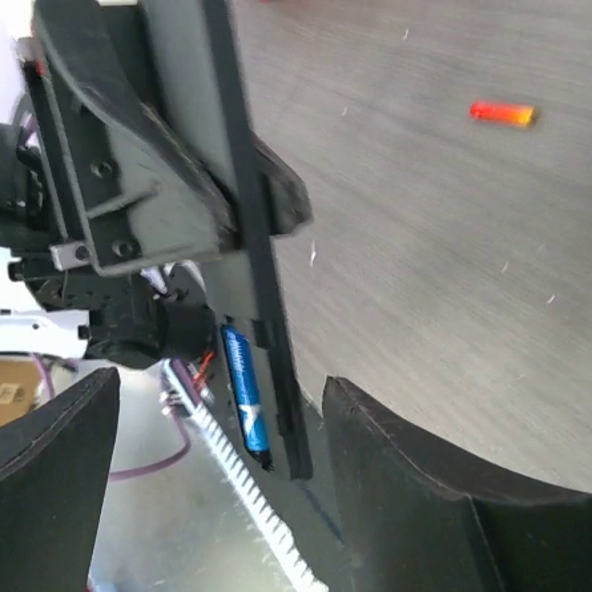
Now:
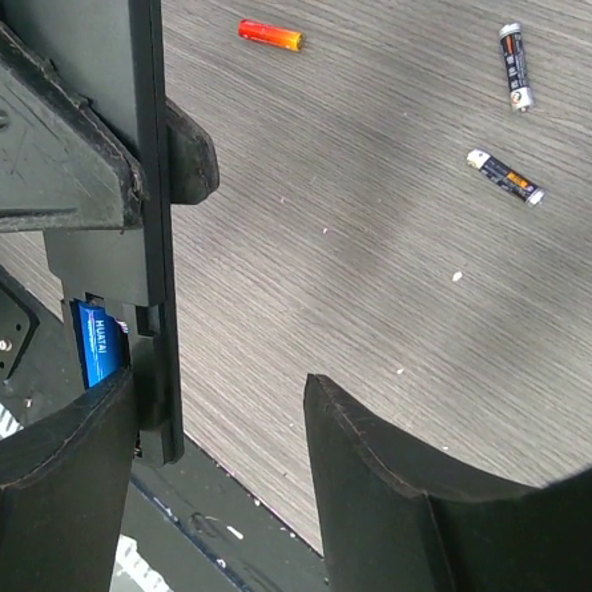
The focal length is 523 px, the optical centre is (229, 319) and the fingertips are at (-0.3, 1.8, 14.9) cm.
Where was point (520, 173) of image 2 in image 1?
out of view
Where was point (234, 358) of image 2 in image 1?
[445, 420]
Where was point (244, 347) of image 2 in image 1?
[455, 411]
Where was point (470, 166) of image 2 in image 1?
out of view
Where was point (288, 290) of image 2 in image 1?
[506, 357]
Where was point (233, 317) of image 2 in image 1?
[446, 379]
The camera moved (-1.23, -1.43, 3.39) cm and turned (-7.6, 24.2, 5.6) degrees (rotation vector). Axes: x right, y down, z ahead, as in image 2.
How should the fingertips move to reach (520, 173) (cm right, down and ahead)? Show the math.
Same point in image 1: out of view, so can't triangulate
Estimated depth ≈ 26.7 cm
Right of the camera ≈ 15.0 cm
Down from the camera ≈ -7.5 cm
From the fingertips = (right, down, depth) − fingertips = (15.0, -7.5, 26.7) − (-0.3, 1.8, 14.9) = (15.3, -9.3, 11.8) cm
Between the fingers? no
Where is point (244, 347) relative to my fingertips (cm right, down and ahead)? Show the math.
Same point in image 1: (455, 411)
Lens distortion: small
With the camera's turn undone = (455, 411) rotated by (7.6, -24.2, -5.6) degrees = (224, 325)
Disparity in y = 325 − 347 = -22 px
Pixels from centre = 325 − 319 = 6 px
Depth = (focal length × move down − pixels from centre × move ahead) / disparity = (523 × (-1.43) − 6 × 3.39) / (-22) = (-747.89 − 20.34) / (-22) = -768.23 / (-22) = 34.9 cm
Right of the camera = (x − centre x) × depth / focal length = (244 − 229) × 34.9 / 523 = 1.0 cm
Down from the camera = (y − centre y) × depth / focal length = (347 − 319) × 34.9 / 523 = 1.9 cm
From the fingertips = (right, down, depth) − fingertips = (1.0, 1.9, 34.9) − (-0.3, 1.8, 14.9) = (1.3, 0.1, 20.0) cm
Between the fingers? no
